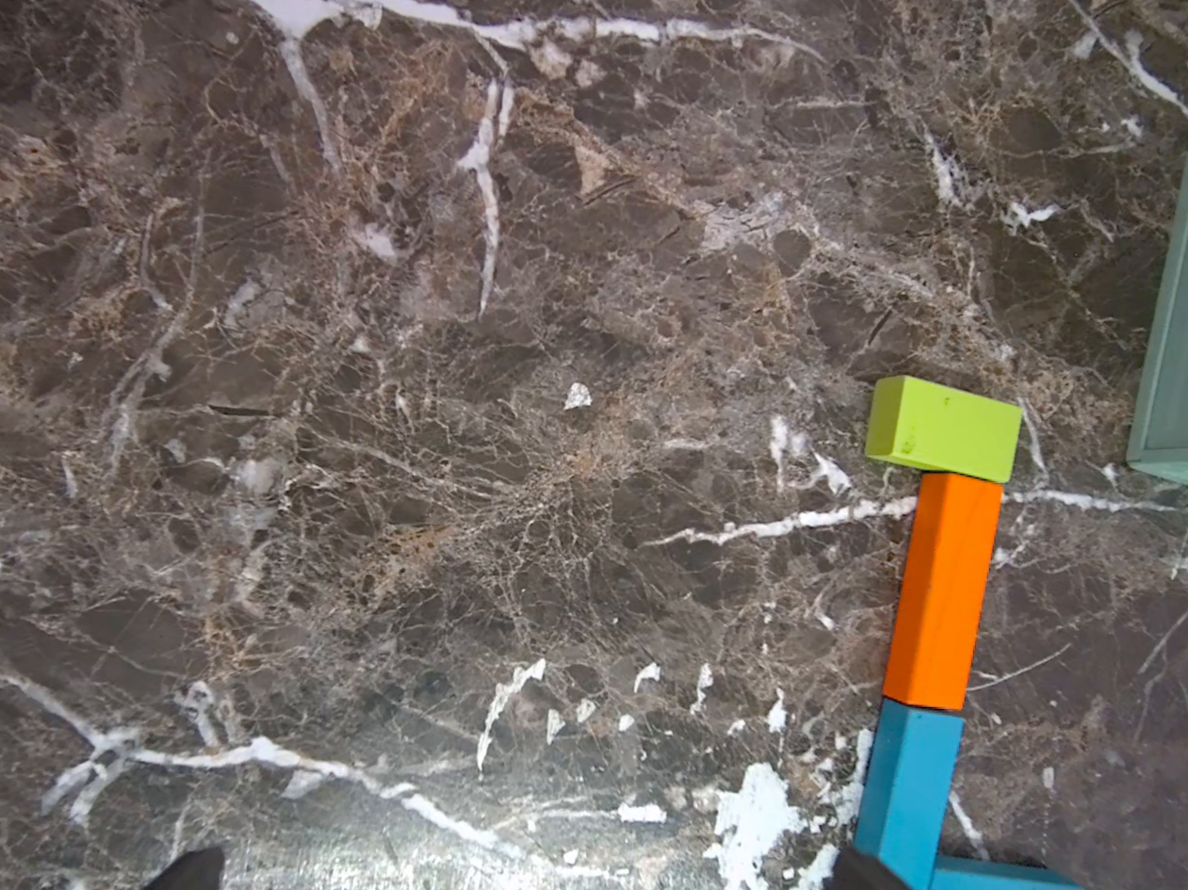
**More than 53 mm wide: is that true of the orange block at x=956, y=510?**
no

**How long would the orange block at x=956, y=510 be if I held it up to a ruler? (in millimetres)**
roughly 89 mm

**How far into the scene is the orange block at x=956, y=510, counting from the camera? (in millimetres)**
roughly 256 mm

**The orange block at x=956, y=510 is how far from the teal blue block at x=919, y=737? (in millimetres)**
roughly 88 mm

